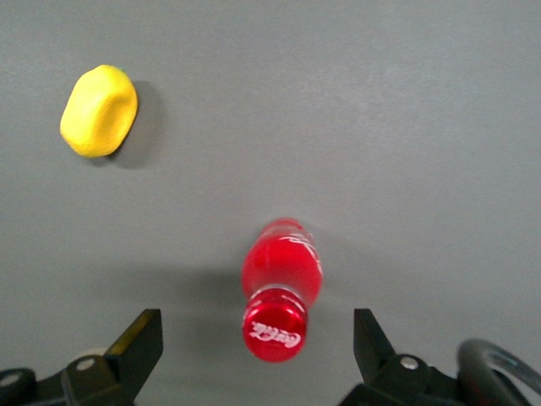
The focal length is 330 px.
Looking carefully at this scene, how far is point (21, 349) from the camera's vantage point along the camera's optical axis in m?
0.325

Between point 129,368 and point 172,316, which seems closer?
point 129,368

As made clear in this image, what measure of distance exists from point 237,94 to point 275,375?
0.897 feet

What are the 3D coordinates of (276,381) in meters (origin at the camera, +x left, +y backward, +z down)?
(-0.002, -0.319, 0.176)

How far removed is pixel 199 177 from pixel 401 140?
19.1 centimetres

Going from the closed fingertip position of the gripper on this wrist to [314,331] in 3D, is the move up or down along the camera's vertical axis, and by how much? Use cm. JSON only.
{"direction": "down", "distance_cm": 7.1}

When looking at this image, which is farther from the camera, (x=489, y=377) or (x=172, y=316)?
(x=172, y=316)

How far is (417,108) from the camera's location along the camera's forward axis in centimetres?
29.6

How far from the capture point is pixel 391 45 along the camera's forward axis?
11.54 inches

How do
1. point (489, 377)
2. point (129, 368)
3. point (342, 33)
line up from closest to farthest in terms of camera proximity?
point (489, 377) < point (129, 368) < point (342, 33)

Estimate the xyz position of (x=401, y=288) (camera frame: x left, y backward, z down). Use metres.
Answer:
(-0.121, -0.309, 0.081)

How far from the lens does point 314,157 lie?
0.302 metres

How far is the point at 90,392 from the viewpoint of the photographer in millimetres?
85

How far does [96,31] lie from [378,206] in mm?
309

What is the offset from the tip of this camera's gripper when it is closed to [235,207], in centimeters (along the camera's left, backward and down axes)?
(2.7, -15.3, -4.9)

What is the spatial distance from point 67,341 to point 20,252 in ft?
0.327

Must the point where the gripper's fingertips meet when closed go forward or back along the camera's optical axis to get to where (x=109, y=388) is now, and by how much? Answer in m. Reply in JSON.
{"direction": "back", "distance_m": 0.065}

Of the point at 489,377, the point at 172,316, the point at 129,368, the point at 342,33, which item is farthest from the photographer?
the point at 172,316

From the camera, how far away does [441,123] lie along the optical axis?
0.297 metres

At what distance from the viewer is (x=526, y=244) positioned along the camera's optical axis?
0.302 meters

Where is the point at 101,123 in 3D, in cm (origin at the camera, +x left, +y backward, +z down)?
(14.4, -26.9, -6.6)

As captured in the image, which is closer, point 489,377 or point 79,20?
point 489,377

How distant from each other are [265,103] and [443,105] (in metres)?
0.163

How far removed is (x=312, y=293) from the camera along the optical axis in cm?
16.6

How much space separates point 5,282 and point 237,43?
326 millimetres

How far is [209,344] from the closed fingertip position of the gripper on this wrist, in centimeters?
19.2

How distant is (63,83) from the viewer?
30.5 cm
